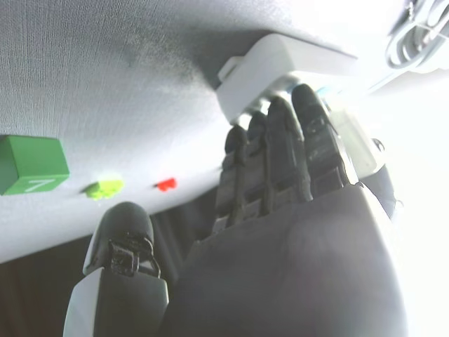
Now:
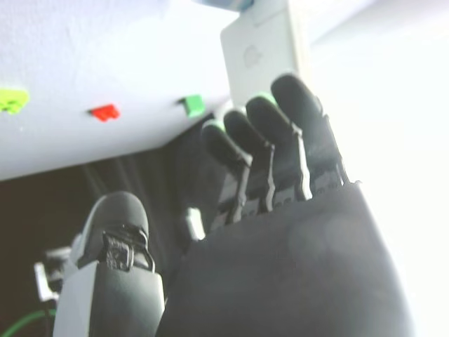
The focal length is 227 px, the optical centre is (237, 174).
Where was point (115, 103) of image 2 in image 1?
[175, 177]
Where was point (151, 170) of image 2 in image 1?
[182, 224]
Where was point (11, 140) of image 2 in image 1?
[86, 213]
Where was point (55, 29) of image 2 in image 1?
[165, 140]
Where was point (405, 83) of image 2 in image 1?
[421, 137]
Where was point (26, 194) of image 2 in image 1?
[75, 257]
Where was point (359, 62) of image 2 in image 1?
[376, 122]
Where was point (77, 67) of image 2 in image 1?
[165, 159]
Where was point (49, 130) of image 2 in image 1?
[117, 202]
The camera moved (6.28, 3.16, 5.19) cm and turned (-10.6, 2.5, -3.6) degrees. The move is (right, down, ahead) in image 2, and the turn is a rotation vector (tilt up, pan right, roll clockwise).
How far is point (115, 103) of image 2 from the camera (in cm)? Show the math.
In image 1: (175, 177)
Lens distortion: small
Corrected for the turn = (175, 177) rotated by (10.6, -2.5, 3.6) degrees = (164, 130)
Parallax in x = 164 - 115 = 49 px
Pixels from centre = 164 - 237 = -73 px
Depth = (focal length × move right - pixels from centre × move ahead) / parallax = (227 × 6.28 - (-73) × 5.19) / 49 = (1425.56 - (-378.87)) / 49 = 1804.43 / 49 = 36.8 cm
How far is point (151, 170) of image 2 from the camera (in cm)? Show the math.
In image 1: (182, 224)
Lens distortion: small
Corrected for the turn = (182, 224) rotated by (10.6, -2.5, 3.6) degrees = (171, 178)
Parallax in x = 171 - 151 = 20 px
Pixels from centre = 171 - 237 = -66 px
Depth = (focal length × move right - pixels from centre × move ahead) / parallax = (227 × 6.28 - (-66) × 5.19) / 20 = (1425.56 - (-342.54)) / 20 = 1768.1 / 20 = 88.4 cm
